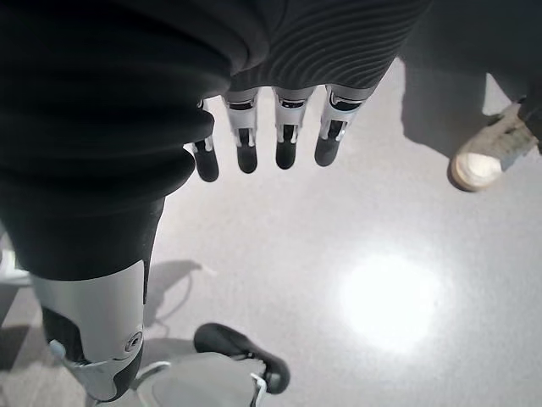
Please give distance of the surface at (462, 57) from the surface at (384, 240). No need to be exact.
About 0.54 metres

If I drew a straight line from the surface at (174, 209) to the surface at (396, 113), how long would it be? No need to be exact.
About 0.59 metres

Estimate how far from the lens the surface at (461, 280) is. No need to be exact.
About 0.52 metres

